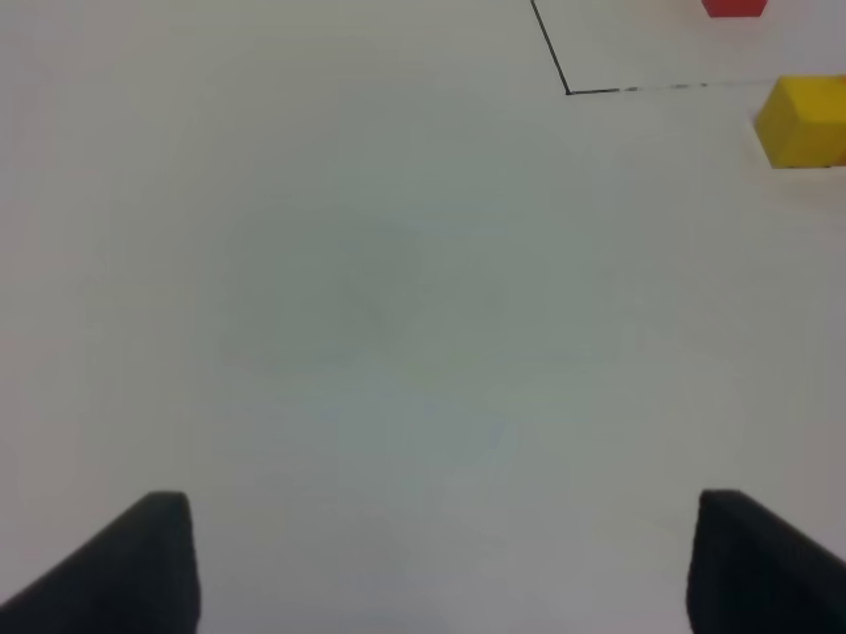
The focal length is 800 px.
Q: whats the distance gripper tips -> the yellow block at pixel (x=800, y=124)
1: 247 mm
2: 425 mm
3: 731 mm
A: 2
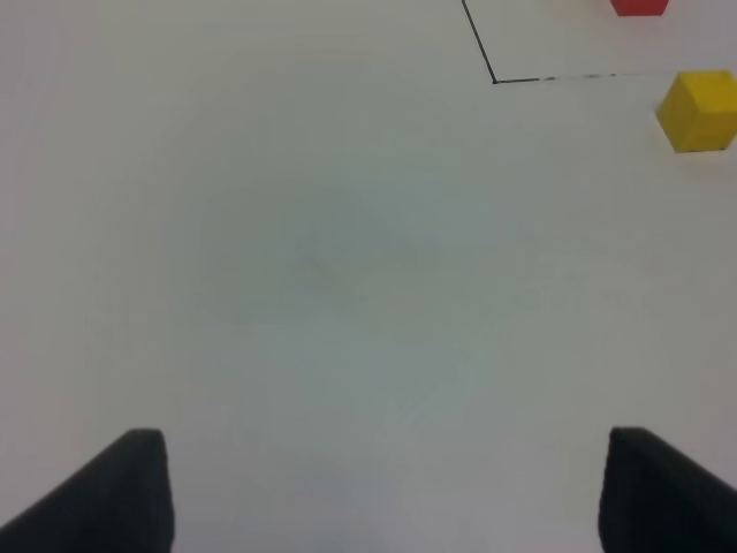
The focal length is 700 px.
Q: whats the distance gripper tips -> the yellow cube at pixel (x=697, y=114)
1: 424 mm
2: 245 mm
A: 1
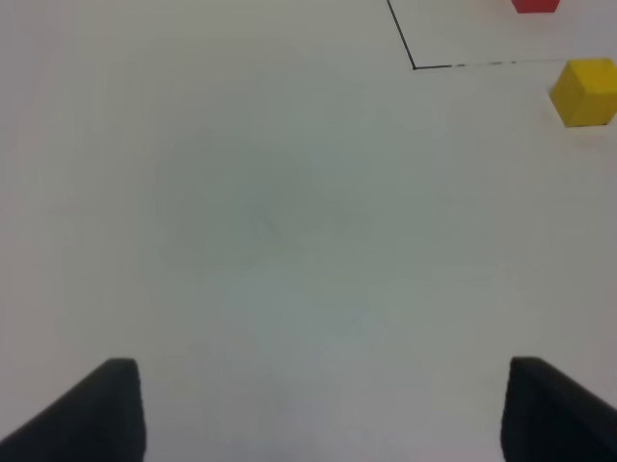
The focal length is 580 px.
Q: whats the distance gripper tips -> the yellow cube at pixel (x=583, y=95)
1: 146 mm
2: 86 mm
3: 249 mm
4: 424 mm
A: 4
